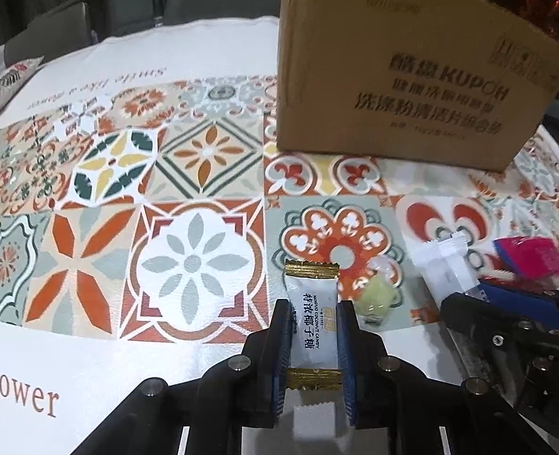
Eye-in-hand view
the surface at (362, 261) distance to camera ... 17.3 centimetres.
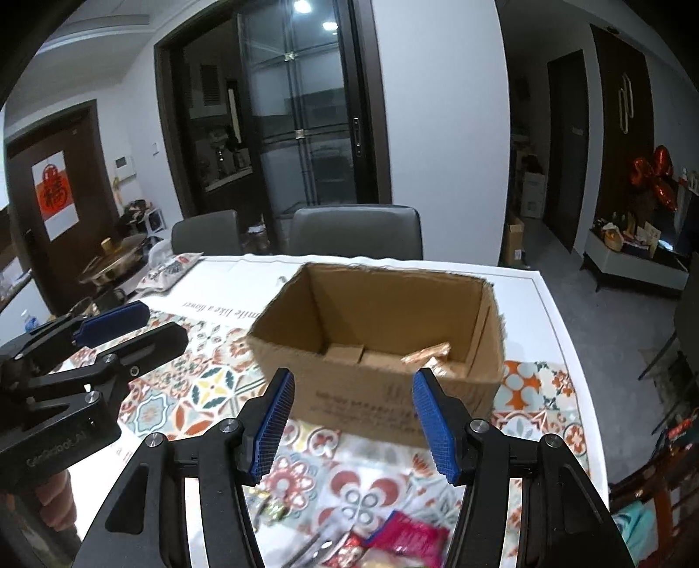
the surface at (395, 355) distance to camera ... 39.2 centimetres.
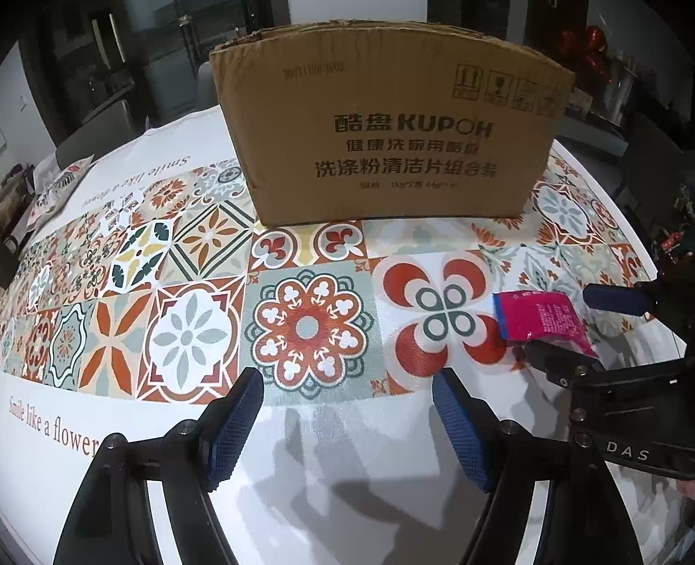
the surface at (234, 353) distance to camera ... 16.9 centimetres.
